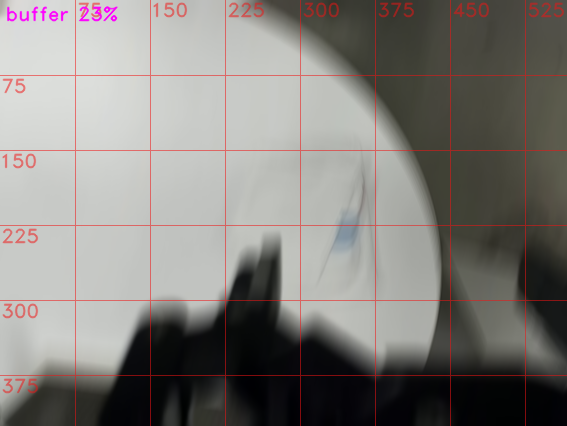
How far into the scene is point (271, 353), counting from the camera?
Roughly 0.09 m from the viewpoint.
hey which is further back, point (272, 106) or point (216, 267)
Point (216, 267) is further away.
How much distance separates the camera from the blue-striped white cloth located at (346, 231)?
Roughly 0.63 m from the viewpoint.
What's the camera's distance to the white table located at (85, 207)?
I'd estimate 0.71 m.
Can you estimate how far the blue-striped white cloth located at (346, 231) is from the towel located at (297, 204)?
About 0.08 m, straight-line.
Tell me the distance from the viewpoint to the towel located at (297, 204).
Roughly 0.63 m.
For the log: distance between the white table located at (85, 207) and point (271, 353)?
About 0.69 m.
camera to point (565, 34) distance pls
Looks like 1.14 m.
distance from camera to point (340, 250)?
0.65 m.
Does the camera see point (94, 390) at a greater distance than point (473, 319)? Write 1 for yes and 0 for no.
0
